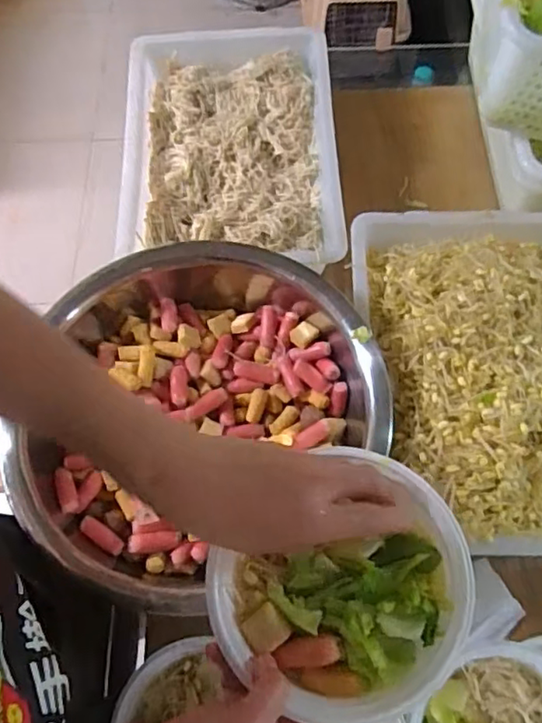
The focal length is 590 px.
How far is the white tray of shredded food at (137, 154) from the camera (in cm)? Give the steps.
Edges: (316, 30), (316, 272)
Real size ≈ 31.8 cm
Size in pixels = 272 − 30 = 242 px
Depth = focal length × real size / size in pixels = 590 × 31.8 / 242 = 77.5 cm
